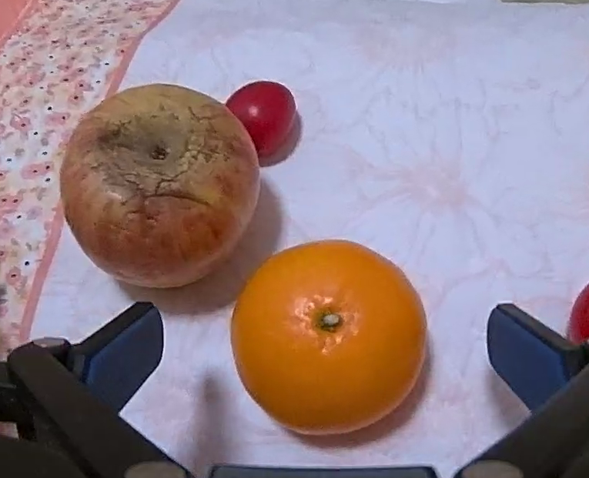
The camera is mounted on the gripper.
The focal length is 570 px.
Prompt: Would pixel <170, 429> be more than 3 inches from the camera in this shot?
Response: yes

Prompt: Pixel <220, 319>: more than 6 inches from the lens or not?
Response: yes

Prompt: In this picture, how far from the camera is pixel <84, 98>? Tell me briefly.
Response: Maybe 11 inches.

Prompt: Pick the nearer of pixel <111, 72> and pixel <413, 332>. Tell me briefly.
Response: Pixel <413, 332>, I think.

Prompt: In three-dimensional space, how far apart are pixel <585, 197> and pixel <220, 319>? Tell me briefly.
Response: Estimated: 6 inches.

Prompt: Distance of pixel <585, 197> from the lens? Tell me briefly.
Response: Around 8 inches.

